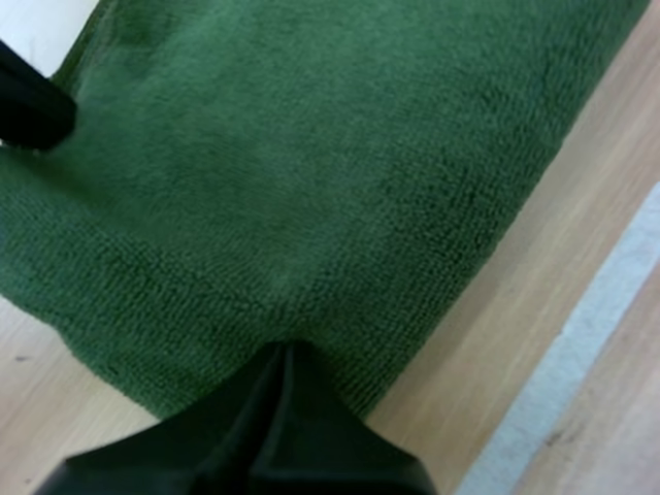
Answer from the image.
The point at 542,474 has a depth from the camera of 11.5 cm.
In this image, the depth of the point at 126,405 is roughly 14.6 cm.
In this image, the depth of the point at 531,72 is roughly 10.5 cm.
The camera sees the point at 563,64 at a depth of 10.6 cm.
The camera's distance to the point at 641,201 comes out to 12.6 cm.
